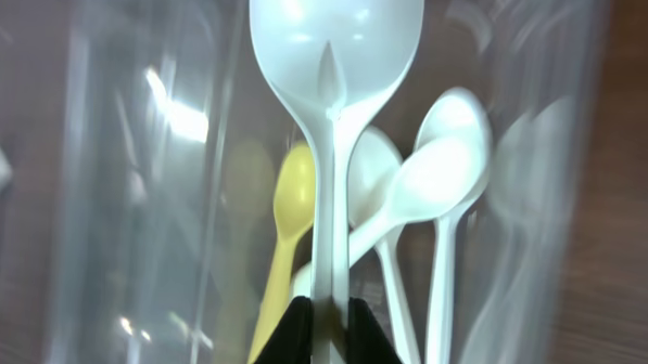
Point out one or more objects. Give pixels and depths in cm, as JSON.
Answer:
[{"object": "yellow spoon", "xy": [289, 208], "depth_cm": 20.3}]

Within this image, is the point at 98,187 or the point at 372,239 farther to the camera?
the point at 98,187

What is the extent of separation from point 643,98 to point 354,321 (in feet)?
0.630

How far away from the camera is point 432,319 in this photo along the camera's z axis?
189 millimetres

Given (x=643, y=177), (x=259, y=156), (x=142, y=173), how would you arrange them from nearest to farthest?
(x=643, y=177) → (x=259, y=156) → (x=142, y=173)

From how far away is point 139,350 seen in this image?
0.830 feet

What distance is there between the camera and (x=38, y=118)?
0.289 m

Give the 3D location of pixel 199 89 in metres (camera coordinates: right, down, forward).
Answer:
(-0.086, -0.064, 0.244)

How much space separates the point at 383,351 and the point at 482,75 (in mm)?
174

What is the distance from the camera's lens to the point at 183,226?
244mm

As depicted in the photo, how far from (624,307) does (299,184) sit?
177 mm

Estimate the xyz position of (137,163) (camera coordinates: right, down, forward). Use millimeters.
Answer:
(-136, -14, 257)

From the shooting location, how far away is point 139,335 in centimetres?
25.3

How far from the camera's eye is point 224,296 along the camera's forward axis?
234 mm

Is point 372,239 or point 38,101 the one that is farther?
point 38,101

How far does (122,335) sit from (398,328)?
0.668ft

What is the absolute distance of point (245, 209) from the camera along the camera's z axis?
9.10 inches

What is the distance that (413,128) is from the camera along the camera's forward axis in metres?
0.201
